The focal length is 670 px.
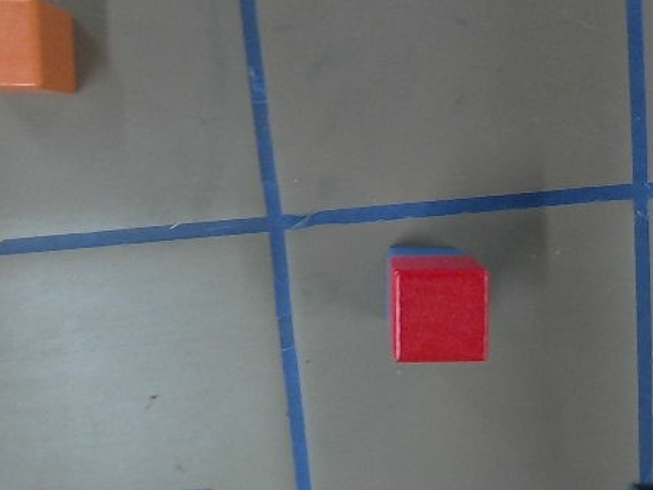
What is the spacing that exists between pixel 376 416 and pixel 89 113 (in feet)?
0.89

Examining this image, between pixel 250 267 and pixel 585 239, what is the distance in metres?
0.22

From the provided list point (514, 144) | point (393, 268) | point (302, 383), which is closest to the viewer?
point (393, 268)

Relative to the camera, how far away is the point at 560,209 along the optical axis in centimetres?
43.0

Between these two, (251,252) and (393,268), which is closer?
(393,268)

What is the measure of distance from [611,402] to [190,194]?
12.32 inches

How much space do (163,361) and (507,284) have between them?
9.20 inches

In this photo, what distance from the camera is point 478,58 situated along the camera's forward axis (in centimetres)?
41.9

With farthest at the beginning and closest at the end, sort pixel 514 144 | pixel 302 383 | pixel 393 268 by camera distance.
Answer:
1. pixel 302 383
2. pixel 514 144
3. pixel 393 268

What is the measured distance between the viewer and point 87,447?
0.47m

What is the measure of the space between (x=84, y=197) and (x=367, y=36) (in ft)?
0.68

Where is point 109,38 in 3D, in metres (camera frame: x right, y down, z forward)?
(-0.133, -0.127, 0.427)

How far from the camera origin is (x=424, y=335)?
1.130 ft

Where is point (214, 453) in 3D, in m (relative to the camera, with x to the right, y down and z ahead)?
(-0.076, 0.142, 0.462)

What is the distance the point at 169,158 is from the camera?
17.16 inches

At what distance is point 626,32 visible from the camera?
0.41 m

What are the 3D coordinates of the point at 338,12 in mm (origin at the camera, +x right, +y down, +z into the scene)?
(8, -143, 419)

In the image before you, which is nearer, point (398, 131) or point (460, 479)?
point (398, 131)

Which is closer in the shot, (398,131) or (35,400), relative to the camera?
(398,131)

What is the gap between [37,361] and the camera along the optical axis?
45.8cm

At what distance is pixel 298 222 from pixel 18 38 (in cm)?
18.8

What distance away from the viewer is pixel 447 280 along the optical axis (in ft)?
1.11

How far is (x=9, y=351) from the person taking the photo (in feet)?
1.50
